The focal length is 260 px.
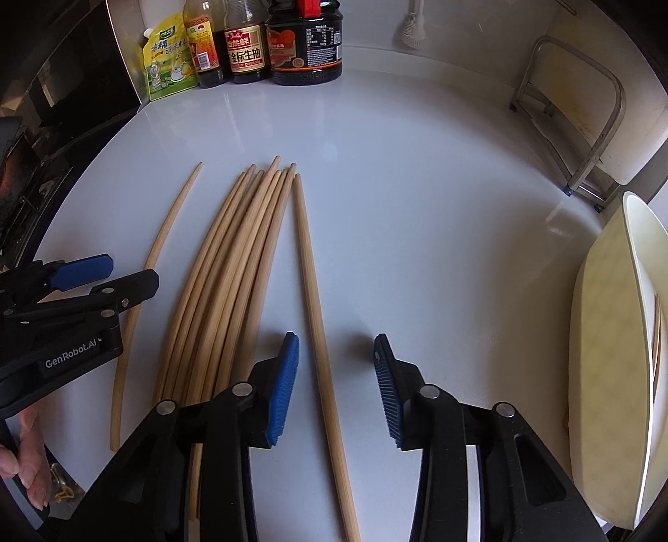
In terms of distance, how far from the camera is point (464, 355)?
12.5 centimetres

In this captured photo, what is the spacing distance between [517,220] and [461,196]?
0.180ft

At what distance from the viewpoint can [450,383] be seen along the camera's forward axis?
119 mm

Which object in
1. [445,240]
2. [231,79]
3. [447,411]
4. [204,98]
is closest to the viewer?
[447,411]

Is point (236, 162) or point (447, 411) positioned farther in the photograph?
point (236, 162)

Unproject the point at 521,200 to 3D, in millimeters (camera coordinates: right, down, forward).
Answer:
(168, -76, 178)

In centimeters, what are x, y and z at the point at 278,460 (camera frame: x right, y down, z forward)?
(-2.8, 8.7, 10.2)

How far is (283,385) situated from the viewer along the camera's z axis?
0.087m

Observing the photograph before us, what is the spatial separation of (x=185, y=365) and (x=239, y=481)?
0.093 m

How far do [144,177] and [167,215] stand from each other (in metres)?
0.087

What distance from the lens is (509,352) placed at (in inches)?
4.88

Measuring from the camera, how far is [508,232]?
16.1cm

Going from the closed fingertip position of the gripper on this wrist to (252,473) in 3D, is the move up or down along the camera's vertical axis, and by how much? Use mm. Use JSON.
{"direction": "down", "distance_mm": 59}

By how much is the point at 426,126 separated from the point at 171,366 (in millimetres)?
298

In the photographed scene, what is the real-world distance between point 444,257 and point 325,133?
154 mm

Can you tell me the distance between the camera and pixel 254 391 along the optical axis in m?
0.076

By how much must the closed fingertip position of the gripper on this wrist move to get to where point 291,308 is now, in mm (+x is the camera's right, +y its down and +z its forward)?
(-25, -23, 7)

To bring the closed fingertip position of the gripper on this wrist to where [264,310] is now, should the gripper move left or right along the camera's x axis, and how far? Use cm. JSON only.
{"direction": "left", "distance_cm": 4.0}

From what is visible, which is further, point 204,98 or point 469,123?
point 204,98

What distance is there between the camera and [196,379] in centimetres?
11.0

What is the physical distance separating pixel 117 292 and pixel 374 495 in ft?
0.552

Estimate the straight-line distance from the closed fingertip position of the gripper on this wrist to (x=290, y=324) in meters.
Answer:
0.029

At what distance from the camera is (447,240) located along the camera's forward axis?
0.156 metres

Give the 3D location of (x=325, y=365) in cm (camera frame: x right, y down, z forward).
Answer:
(-0.5, 4.0, 12.2)

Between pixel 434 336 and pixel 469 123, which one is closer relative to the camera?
pixel 434 336

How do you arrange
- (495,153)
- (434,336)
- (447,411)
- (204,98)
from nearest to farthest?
(447,411)
(434,336)
(495,153)
(204,98)

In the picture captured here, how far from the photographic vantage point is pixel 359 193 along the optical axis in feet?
0.563
